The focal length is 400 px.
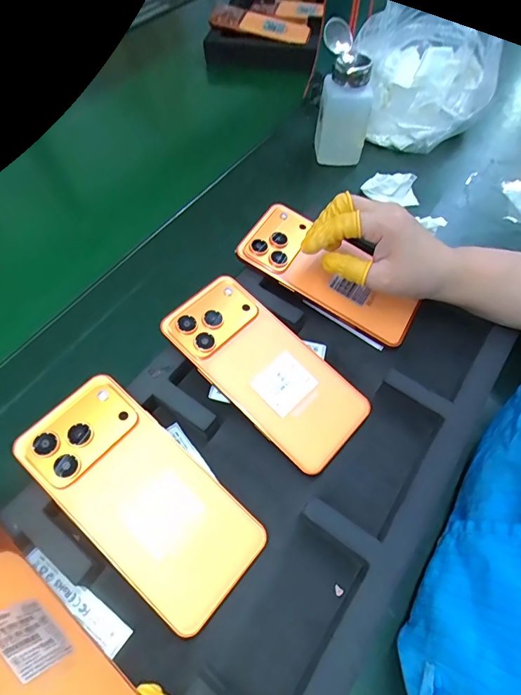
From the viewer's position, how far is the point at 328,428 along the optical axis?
0.975 feet

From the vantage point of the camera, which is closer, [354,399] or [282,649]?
[282,649]

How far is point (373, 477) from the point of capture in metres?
0.291

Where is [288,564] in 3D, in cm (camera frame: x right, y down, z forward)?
(1.8, 14.2, 26.2)

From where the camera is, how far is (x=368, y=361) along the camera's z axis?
340mm

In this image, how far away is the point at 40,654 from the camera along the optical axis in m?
0.185

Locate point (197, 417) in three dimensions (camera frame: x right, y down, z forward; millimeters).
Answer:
(-45, 50, 287)

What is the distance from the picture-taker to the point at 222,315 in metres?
0.320

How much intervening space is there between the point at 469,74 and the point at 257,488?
1.572 feet

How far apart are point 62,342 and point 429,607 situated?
329 millimetres

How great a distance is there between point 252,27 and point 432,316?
0.582 meters

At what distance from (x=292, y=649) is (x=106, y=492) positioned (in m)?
0.149

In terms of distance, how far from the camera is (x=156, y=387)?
0.298m

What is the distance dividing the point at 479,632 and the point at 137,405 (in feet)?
0.757

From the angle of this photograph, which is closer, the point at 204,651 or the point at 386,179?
the point at 204,651

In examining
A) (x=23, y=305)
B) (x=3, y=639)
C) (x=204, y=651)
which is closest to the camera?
(x=3, y=639)

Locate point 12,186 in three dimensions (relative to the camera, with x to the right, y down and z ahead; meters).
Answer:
(-0.726, -0.472, 1.177)

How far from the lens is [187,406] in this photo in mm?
292

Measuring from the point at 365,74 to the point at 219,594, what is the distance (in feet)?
1.555

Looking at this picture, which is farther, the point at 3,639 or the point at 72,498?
the point at 72,498

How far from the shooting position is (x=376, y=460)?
0.296 m

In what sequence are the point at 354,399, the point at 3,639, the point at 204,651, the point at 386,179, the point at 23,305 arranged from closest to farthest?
the point at 3,639, the point at 204,651, the point at 354,399, the point at 386,179, the point at 23,305

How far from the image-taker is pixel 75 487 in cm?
25.4
